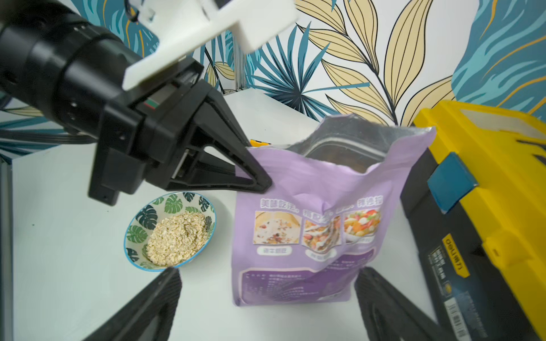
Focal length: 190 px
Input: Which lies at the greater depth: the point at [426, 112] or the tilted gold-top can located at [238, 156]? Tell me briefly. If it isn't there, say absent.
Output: absent
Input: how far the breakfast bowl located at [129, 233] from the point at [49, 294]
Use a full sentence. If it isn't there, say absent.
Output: The direct distance between the breakfast bowl located at [129, 233] and the point at [49, 294] works out to 4.9 in.
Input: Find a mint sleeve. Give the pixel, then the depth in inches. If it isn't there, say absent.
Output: absent
